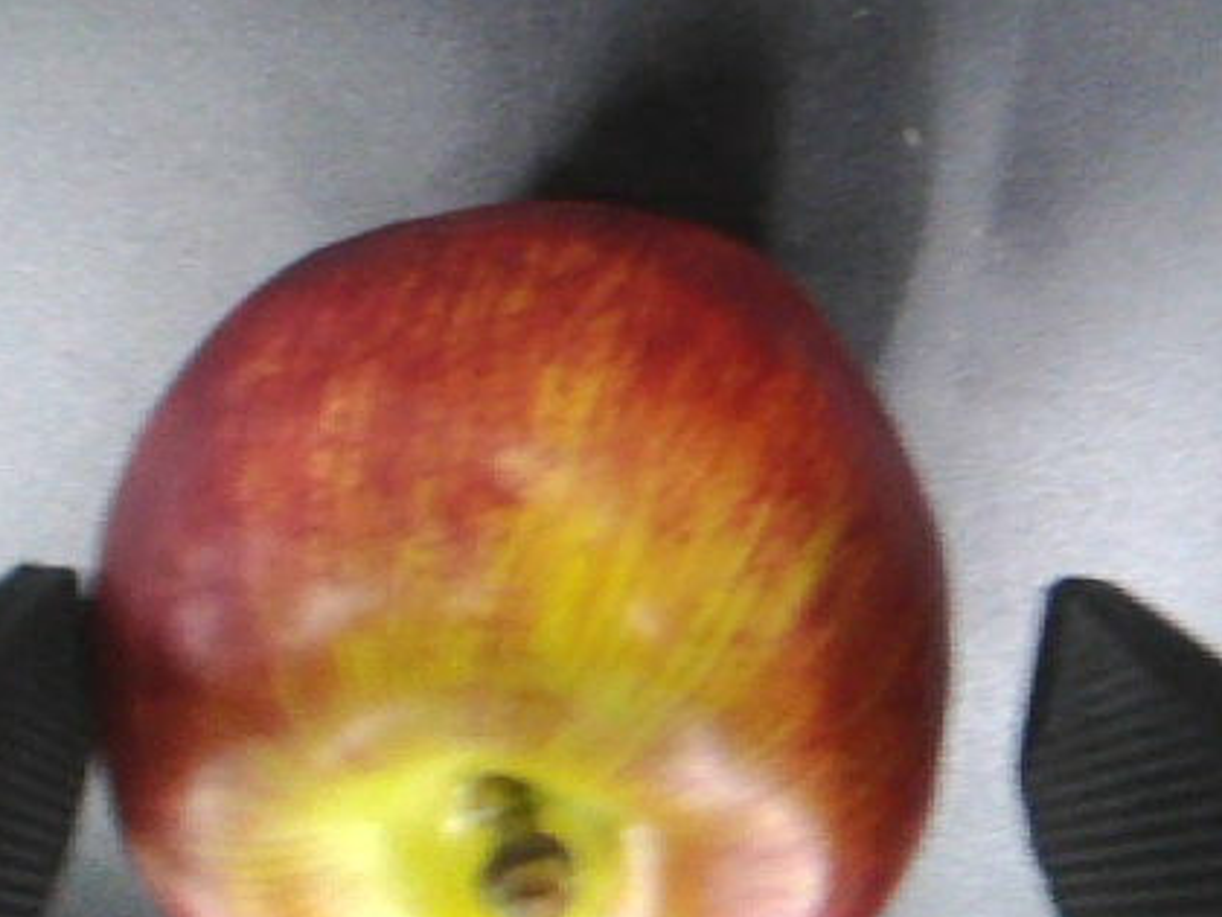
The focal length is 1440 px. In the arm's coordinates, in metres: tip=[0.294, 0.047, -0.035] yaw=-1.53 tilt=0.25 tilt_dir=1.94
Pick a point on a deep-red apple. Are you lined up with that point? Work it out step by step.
Deep-red apple: pixel (525, 618)
Going straight down, the gripper lands at: (571, 680)
Gap right in the image ≈ 0.000 m
Gap up in the image ≈ 0.018 m
Image right, in the arm's axes = (cos(yaw), sin(yaw)) = (cos(-1.53), sin(-1.53)) = (0.041, -0.999)
Image up, in the arm's axes = (-sin(yaw), cos(yaw)) = (0.999, 0.041)
Move = gap right × image right + gap up × image up = 0.000 × (0.041, -0.999) + 0.018 × (0.999, 0.041) = (0.018, 0.001) m
New position = tip + move = (0.294, 0.047) + (0.018, 0.001) = (0.312, 0.048) m
Length of the move = √(0.018² + 0.001²) = 0.018 m
Lined up (within 0.02 m)? 0.018 < 0.02, so yes
